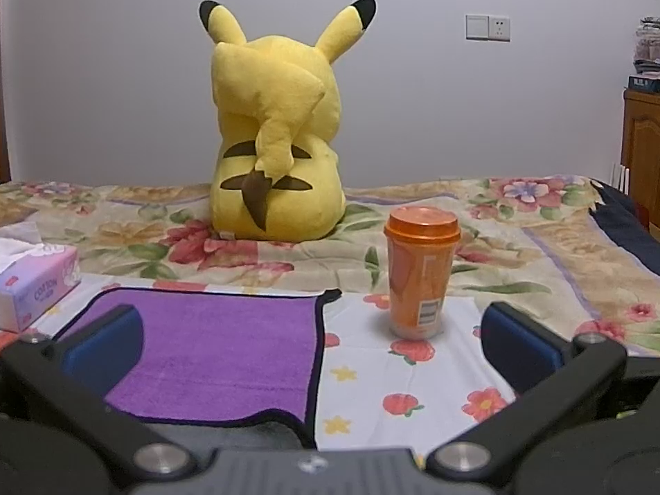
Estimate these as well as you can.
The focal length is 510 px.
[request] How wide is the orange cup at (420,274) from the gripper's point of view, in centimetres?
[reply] 6.7 cm
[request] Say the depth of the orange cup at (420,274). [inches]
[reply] 20.2 in
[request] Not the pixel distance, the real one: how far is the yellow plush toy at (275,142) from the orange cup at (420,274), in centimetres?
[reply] 38.4 cm
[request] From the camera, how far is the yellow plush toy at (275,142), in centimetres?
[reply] 81.5 cm
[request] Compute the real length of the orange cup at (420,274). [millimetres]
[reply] 148 mm
